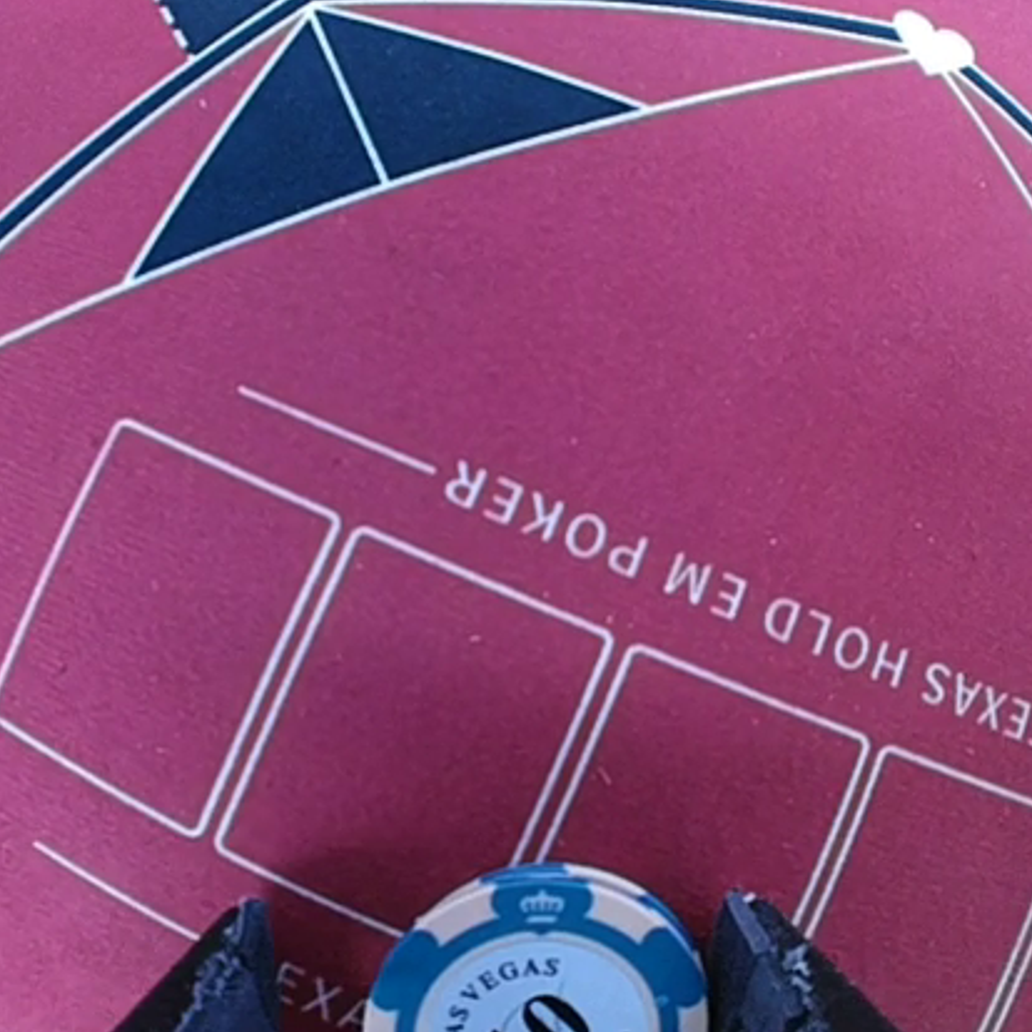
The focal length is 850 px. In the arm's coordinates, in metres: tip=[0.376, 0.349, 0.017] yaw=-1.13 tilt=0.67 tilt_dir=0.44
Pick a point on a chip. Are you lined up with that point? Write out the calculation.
Chip: at (542, 988)
Spot straight below the gripper: (499, 950)
Offset right in the image ≈ 0.004 m
Offset up in the image ≈ -0.003 m
Image right, in the arm's axes = (cos(yaw), sin(yaw)) = (cos(-1.13), sin(-1.13)) = (0.427, -0.904)
Image up, in the arm's axes = (-sin(yaw), cos(yaw)) = (0.904, 0.427)
Move = offset right * image right + offset up * image up = 0.004 * (0.427, -0.904) + (-0.003) * (0.904, 0.427) = (-0.001, -0.005) m
Goal = tip + move = (0.376, 0.349) + (-0.001, -0.005) = (0.375, 0.344) m
Distance to move = sqrt((-0.001)^2 + (-0.005)^2) = 0.005 m
Lined up (within 0.02 m)? 0.005 < 0.02, so yes
